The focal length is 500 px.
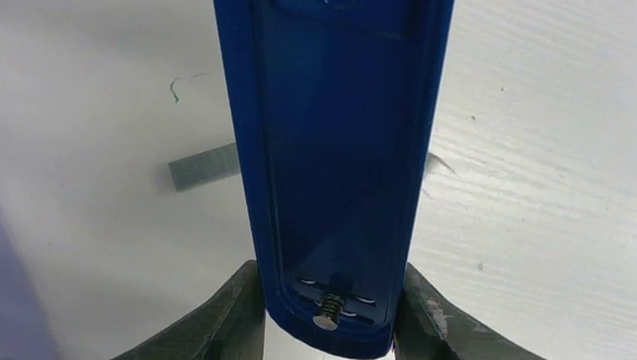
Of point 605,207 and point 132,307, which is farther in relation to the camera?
point 605,207

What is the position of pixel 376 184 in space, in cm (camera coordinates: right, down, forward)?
(1.1, 0.1, 9.5)

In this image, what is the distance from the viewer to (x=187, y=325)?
0.309ft

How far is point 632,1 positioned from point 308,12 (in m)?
0.247

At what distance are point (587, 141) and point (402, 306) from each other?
0.581 ft

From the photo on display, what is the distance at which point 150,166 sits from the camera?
220 mm

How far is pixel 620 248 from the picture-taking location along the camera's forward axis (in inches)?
9.32

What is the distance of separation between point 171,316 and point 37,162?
87 mm

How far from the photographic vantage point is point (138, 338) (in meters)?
0.212

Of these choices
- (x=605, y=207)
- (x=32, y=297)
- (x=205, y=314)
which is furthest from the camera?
(x=605, y=207)

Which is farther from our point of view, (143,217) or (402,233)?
(143,217)

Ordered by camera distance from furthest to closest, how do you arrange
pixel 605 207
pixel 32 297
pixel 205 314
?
pixel 605 207, pixel 32 297, pixel 205 314

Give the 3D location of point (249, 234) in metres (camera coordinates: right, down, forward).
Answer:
(-0.030, 0.024, 0.221)

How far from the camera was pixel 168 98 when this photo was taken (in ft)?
0.733

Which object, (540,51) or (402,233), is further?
(540,51)

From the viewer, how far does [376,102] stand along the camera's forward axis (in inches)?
3.25

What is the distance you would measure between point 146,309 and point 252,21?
0.170 metres

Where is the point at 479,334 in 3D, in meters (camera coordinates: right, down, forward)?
(0.029, 0.028, 0.087)

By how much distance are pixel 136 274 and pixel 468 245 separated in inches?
5.86

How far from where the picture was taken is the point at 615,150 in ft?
0.793

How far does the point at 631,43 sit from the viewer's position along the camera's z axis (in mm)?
248

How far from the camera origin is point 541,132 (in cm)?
23.9

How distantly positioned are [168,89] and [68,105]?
42 millimetres
